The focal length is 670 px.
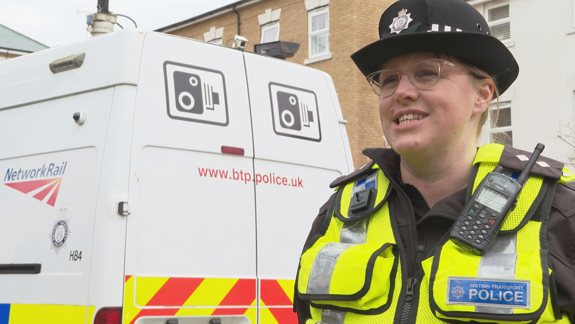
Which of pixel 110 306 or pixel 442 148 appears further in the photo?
pixel 110 306

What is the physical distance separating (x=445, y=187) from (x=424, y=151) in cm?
15

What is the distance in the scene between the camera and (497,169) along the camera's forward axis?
1.95 meters

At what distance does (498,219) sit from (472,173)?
0.24 m

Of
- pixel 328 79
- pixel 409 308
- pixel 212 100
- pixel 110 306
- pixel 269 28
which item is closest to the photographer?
pixel 409 308

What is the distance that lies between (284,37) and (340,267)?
695 inches

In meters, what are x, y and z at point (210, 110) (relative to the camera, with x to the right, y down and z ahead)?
(-0.48, -0.32, 4.18)

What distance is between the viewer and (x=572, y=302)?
170cm

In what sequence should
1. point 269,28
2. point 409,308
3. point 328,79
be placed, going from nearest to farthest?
1. point 409,308
2. point 328,79
3. point 269,28

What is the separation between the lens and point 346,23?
1730 centimetres

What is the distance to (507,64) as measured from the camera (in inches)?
82.9

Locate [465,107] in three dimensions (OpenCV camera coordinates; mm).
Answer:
(547, -168, 2049)

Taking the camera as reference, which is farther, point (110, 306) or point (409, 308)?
point (110, 306)

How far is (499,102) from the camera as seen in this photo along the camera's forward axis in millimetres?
2432

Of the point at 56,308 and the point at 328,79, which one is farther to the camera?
the point at 328,79

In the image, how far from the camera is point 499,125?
15242mm

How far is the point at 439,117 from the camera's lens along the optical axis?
6.62ft

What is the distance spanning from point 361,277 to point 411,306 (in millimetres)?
173

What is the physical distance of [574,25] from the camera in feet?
48.3

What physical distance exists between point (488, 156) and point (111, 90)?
2544mm

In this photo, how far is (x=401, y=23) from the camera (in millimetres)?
2096

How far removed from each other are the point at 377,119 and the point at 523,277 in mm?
15529

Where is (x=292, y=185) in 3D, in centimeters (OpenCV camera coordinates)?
(3, 16, 448)
